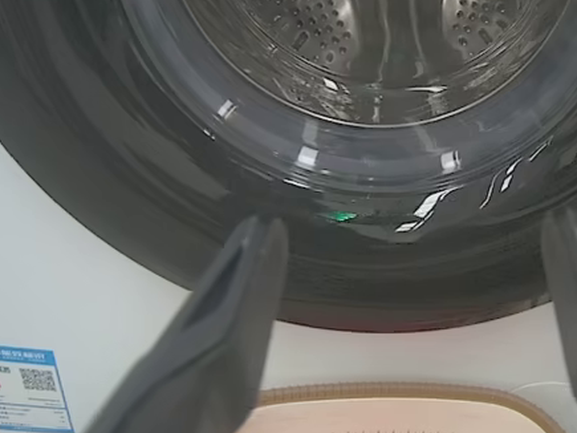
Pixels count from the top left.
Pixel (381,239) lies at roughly 17.4 inches from the camera.
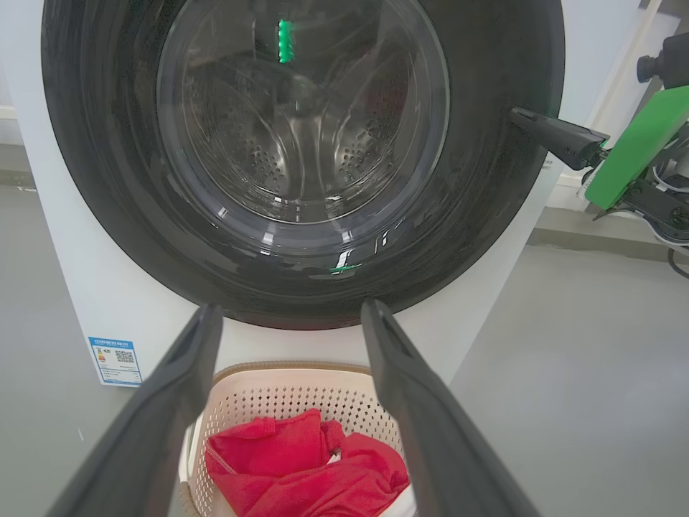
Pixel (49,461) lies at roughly 17.7 inches from the camera.
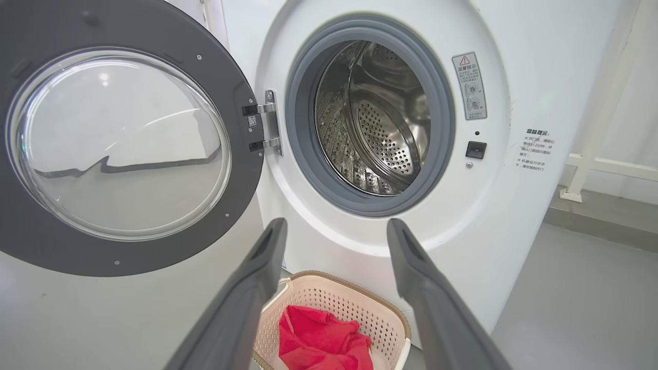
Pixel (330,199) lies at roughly 21.9 inches from the camera.
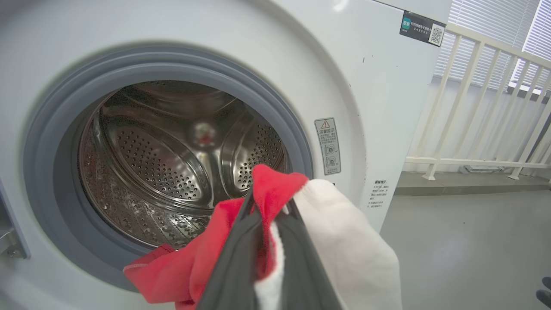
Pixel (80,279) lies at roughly 10.4 inches from the camera.
